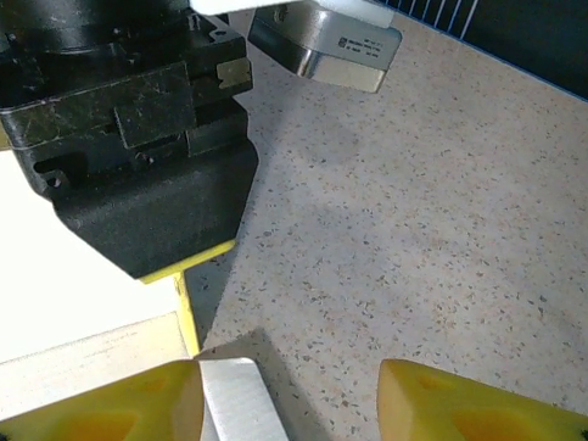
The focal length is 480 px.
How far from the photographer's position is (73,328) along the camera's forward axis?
0.228 meters

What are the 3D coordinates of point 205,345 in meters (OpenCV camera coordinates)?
(-0.046, 0.064, 0.247)

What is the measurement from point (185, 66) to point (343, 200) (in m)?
0.226

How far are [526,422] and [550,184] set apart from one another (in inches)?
13.51

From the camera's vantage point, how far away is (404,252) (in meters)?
0.303

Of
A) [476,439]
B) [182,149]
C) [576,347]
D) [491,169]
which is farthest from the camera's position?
[491,169]

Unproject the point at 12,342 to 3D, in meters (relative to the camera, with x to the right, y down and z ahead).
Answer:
(-0.130, 0.056, 0.217)

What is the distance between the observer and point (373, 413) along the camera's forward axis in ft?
0.762

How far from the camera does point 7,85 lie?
106mm

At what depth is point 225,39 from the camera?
0.122 metres

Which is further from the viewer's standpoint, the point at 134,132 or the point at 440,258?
the point at 440,258

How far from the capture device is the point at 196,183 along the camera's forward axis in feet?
0.454

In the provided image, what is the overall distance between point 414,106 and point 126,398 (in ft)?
1.281

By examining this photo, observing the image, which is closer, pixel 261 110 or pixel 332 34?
pixel 332 34

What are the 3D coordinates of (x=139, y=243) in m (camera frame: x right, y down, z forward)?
(-0.046, 0.007, 0.140)

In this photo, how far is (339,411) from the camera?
0.231m

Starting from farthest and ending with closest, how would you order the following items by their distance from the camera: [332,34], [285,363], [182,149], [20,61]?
[285,363], [332,34], [182,149], [20,61]

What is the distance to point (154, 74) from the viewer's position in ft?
0.356

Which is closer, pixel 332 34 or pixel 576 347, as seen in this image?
pixel 332 34

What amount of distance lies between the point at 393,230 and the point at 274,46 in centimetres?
17.8

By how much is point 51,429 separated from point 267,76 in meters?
0.395

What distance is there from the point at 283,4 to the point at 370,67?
1.61 inches

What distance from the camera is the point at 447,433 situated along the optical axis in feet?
0.212
